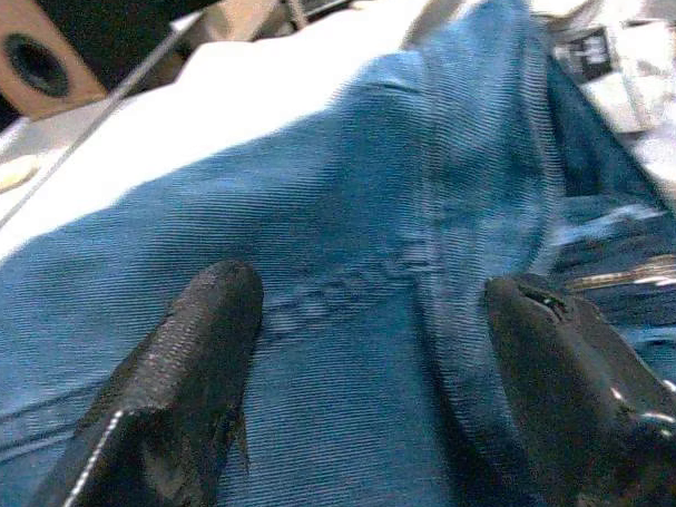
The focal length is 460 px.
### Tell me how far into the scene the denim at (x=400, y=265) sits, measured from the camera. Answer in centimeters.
11

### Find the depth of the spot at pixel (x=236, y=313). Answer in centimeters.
9

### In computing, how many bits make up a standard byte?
Eight bits

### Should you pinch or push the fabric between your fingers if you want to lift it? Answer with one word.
Pinch

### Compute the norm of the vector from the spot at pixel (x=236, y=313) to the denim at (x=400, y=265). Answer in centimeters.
4

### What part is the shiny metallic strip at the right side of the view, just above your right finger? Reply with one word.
Zipper

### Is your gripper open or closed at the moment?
My gripper is open, with a wide gap between its two dark fingers.

